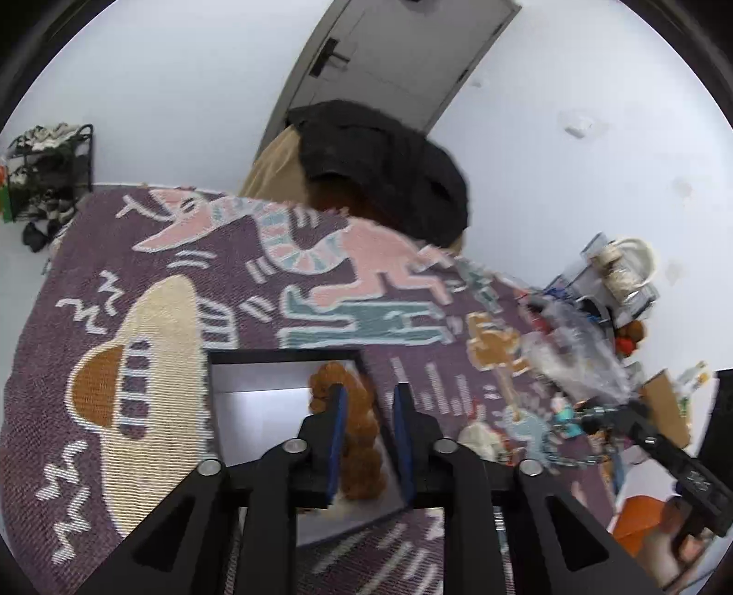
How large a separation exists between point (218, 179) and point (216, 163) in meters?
0.108

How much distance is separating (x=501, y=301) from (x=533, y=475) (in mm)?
529

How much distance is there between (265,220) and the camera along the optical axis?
1.076 ft

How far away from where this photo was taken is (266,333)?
237mm

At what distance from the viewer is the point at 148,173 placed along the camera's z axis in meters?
1.132

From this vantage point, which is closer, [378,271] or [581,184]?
[378,271]

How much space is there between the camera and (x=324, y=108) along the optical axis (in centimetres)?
48.9

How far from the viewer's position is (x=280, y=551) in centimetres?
3.9

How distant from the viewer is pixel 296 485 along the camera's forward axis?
64 millimetres

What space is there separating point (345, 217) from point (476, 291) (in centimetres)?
27.6

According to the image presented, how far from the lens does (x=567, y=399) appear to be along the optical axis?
1.271ft

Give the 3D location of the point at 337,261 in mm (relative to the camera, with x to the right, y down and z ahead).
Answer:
(-36, -47, 359)

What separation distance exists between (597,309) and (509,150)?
841 mm

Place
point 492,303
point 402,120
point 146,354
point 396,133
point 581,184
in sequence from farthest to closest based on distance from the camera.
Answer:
1. point 402,120
2. point 581,184
3. point 396,133
4. point 492,303
5. point 146,354

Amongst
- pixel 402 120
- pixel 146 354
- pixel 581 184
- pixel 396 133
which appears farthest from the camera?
pixel 402 120

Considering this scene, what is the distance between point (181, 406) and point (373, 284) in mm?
265

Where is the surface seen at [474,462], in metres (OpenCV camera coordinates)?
(0.031, 0.047, 0.067)

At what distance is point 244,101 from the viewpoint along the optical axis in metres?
1.085

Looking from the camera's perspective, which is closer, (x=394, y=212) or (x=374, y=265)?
(x=374, y=265)

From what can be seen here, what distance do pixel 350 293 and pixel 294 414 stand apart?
166 millimetres

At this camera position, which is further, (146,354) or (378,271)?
(378,271)

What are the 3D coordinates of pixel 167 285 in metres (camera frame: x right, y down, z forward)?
(-0.181, -0.014, 0.214)

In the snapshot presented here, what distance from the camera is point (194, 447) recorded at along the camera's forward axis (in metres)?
0.144
